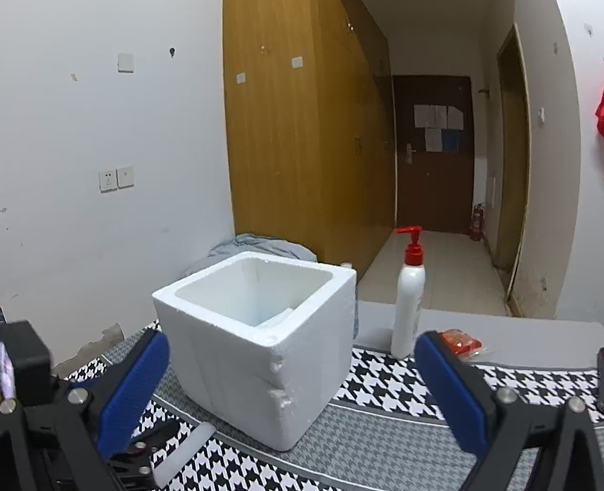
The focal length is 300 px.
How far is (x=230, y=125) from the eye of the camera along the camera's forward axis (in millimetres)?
1597

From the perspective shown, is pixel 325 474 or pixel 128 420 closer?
pixel 128 420

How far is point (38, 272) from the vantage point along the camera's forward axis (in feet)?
2.46

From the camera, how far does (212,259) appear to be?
152.6 centimetres

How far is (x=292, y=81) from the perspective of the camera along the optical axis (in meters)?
1.36

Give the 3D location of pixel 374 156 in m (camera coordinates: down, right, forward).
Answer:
(-0.786, 0.640, 2.480)

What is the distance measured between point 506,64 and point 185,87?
2531mm

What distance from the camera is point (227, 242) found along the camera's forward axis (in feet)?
5.69

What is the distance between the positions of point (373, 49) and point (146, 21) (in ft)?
7.22

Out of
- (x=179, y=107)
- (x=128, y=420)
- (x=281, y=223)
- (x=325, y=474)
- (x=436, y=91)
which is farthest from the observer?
(x=436, y=91)

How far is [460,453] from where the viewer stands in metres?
0.23

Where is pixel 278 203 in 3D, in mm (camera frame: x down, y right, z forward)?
(-232, -131, 1622)

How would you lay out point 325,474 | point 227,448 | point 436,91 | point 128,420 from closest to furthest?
point 128,420
point 325,474
point 227,448
point 436,91

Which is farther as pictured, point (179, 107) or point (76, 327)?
point (179, 107)

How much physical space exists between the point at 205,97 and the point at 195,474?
1647 mm

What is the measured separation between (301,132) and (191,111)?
1.933 ft

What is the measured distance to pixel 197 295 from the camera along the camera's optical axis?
34.4 centimetres

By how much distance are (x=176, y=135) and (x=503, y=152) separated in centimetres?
264.6

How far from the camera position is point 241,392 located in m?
0.26

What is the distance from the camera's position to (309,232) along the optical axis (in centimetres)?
159.0

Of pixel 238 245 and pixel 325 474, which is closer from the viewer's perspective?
pixel 325 474

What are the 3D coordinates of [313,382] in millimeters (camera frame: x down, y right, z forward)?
(142, 13, 284)

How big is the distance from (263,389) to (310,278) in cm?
16.4
